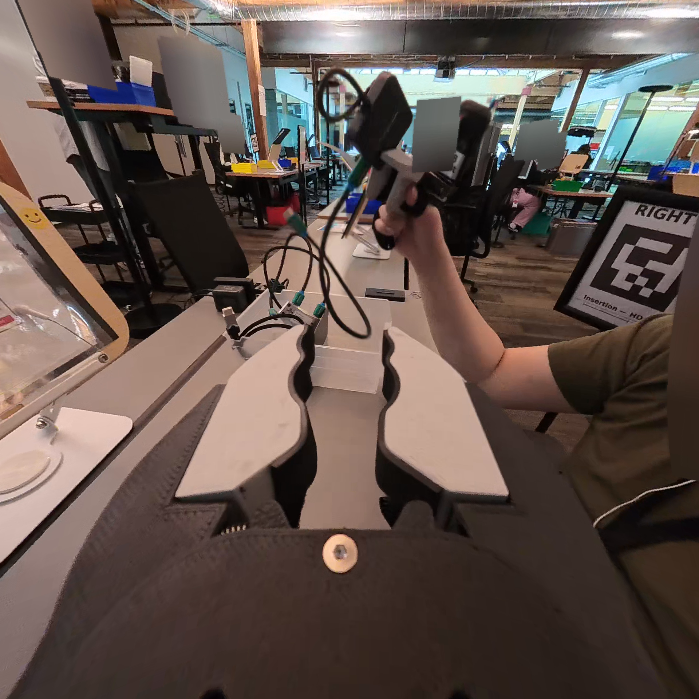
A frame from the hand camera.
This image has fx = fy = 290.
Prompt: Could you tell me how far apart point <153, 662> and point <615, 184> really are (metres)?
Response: Best guess: 6.557 m.

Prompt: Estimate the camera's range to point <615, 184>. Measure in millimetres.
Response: Roughly 4480 mm.

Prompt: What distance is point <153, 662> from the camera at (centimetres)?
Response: The depth is 3.8 cm.

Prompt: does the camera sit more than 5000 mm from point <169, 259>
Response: No

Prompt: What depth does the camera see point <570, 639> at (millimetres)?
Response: Depth: 41 mm.

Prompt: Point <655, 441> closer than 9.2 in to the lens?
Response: No

